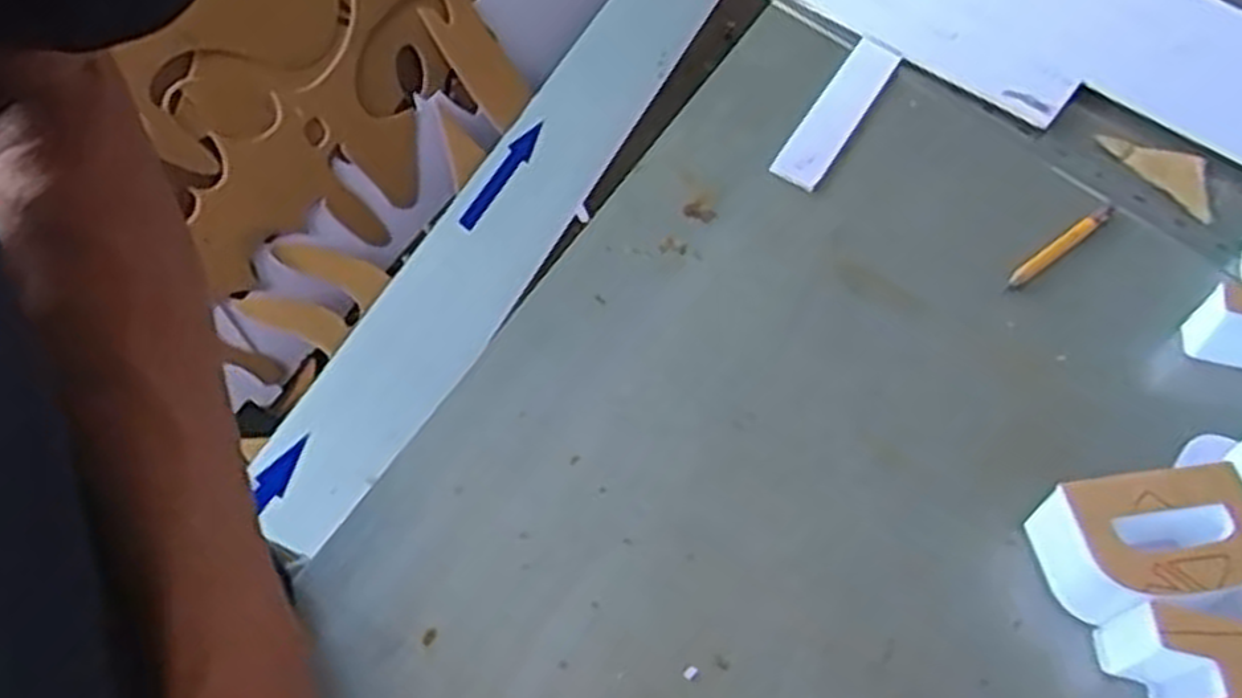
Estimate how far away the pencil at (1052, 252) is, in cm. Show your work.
Edge pixels: (1005, 288), (1111, 208)
Physical size across the view ≈ 7.4 cm
Size in the image = √((1111 - 1005)² + (288 - 208)²) = 133 px
Focal length ≈ 1040 px
Depth = focal length · physical size / size in the image = 1040 · 7.4 / 133 = 57.9 cm
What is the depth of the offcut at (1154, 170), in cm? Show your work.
Edge pixels: (1097, 134), (1212, 221)
Physical size across the view ≈ 8.6 cm
Size in the image = √((1212 - 1097)² + (221 - 134)²) = 144 px
Depth = focal length · physical size / size in the image = 1040 · 8.6 / 144 = 62.1 cm
